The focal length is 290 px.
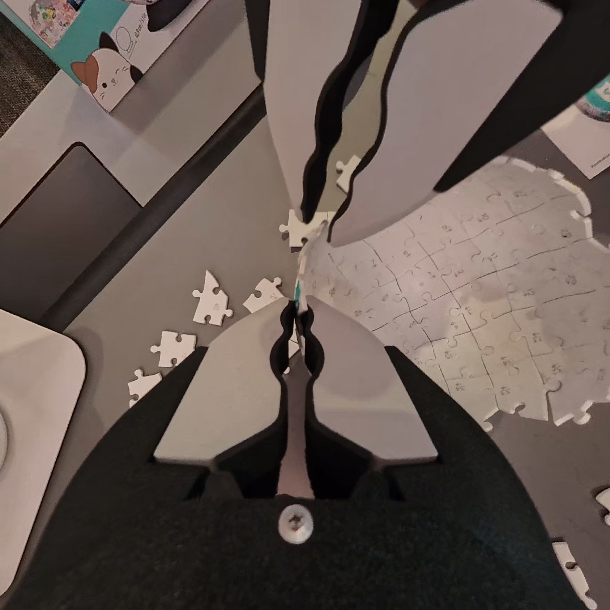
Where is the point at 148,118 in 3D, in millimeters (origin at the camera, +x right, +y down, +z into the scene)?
(-133, -157, 255)

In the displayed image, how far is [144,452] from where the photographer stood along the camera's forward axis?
0.062 metres

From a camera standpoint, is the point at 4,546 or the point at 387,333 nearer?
the point at 387,333

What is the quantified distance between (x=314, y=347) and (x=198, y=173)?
21.0 cm

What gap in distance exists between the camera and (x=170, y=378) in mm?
81

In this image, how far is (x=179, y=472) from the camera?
0.058m

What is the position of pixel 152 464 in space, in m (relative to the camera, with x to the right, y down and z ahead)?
(-0.032, 0.034, 0.059)

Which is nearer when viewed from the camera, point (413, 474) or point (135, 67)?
point (413, 474)

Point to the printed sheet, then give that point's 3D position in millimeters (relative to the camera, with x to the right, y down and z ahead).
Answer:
[607,124], at (200, -118, 203)

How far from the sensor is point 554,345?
14.1 centimetres

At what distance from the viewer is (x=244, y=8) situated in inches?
9.99

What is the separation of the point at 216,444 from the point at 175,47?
329mm

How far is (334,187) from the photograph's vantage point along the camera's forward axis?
0.226 m

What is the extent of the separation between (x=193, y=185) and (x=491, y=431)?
0.937 ft

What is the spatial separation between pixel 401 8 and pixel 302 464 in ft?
1.141

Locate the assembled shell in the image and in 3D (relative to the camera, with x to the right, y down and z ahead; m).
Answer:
(498,305), at (0.112, 0.001, 0.171)

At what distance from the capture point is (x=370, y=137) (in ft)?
0.741

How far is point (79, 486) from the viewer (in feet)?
0.181

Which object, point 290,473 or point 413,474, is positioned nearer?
point 413,474

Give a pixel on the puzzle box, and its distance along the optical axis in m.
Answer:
(77, 30), 0.211 m
